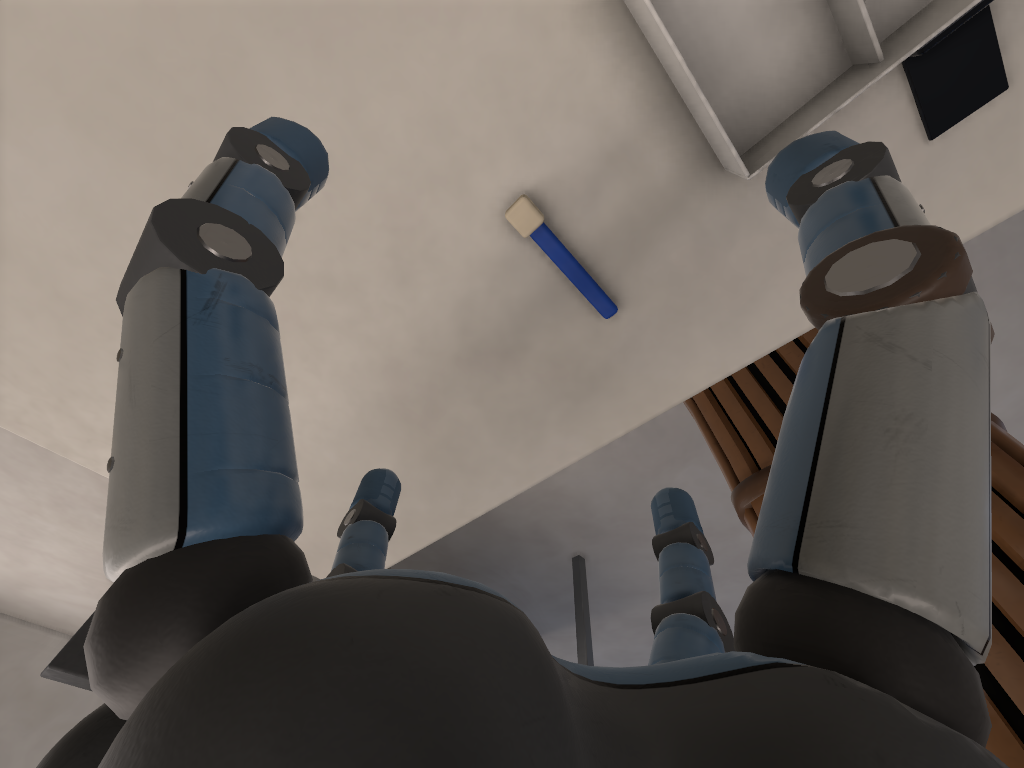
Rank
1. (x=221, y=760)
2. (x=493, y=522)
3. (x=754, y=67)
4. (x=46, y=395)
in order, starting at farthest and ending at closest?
(x=493, y=522) → (x=46, y=395) → (x=754, y=67) → (x=221, y=760)

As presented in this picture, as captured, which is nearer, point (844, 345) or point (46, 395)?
point (844, 345)

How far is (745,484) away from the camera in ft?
2.316

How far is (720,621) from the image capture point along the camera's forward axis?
14.7 cm

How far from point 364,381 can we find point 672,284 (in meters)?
0.378

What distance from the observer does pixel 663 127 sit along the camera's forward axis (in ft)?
1.083

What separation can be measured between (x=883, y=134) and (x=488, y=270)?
1.135ft

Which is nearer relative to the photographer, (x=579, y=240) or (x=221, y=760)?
(x=221, y=760)

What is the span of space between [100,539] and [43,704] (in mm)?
2268

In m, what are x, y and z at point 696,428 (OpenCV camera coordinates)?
(0.806, 0.194, 1.752)

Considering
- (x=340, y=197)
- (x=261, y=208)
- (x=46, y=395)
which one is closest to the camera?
(x=261, y=208)

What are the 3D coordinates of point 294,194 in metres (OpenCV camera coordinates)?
(-0.056, -0.049, 0.103)

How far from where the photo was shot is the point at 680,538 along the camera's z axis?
0.182 meters

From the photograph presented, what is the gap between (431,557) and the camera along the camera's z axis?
2.517 metres

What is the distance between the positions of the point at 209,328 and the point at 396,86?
1.162 ft

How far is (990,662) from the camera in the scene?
0.405 metres

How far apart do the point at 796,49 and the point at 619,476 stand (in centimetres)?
183.9

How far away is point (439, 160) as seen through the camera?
13.99 inches

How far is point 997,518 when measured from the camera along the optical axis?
464mm

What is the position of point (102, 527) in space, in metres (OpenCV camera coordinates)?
(-2.624, 0.919, 2.569)

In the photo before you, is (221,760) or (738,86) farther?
(738,86)

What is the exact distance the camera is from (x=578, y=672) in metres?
0.050

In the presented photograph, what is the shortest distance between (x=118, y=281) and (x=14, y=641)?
5.479 m
